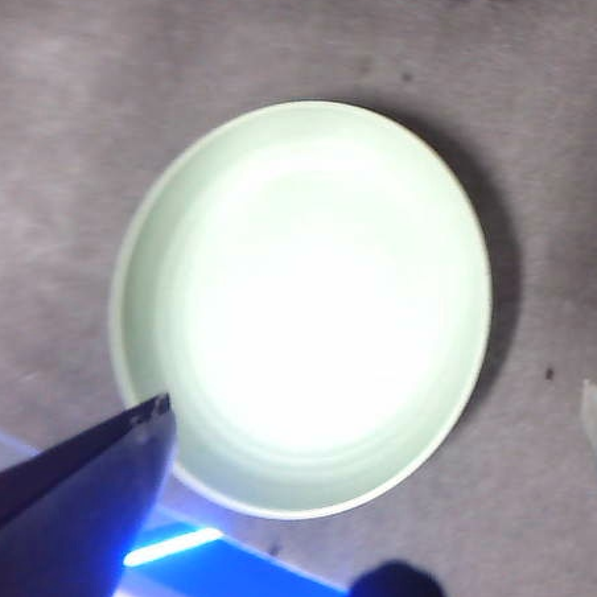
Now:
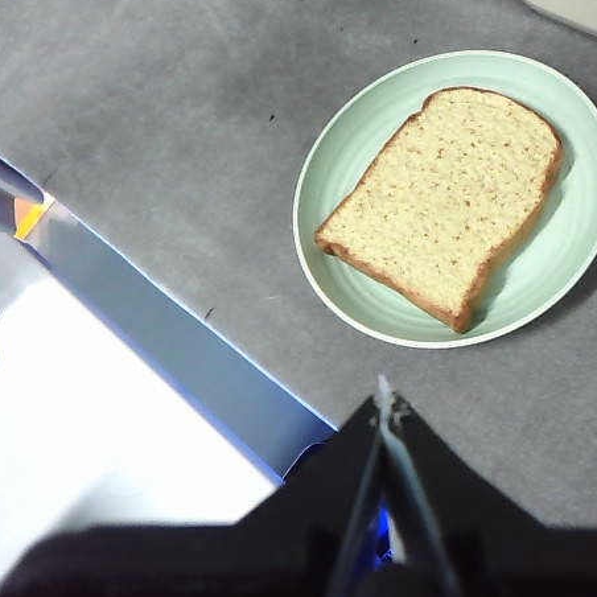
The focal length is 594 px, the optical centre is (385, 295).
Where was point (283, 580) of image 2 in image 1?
on the gripper
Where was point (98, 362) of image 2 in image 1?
out of view
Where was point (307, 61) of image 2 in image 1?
out of view
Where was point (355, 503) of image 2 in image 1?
on the gripper
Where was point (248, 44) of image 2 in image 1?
out of view
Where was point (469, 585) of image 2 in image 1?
on the gripper
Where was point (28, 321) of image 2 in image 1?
out of view
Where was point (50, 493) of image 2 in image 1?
out of view
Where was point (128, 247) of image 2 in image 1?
out of view
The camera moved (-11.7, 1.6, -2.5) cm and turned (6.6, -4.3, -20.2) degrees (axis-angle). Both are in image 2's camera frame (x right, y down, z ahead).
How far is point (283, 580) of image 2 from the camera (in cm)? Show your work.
Match in image 1: it moves with the camera, so can't triangulate
Estimated depth: about 5.3 cm
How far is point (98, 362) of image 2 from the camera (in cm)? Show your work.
Match in image 1: out of view, so can't triangulate
Estimated depth: about 42.2 cm
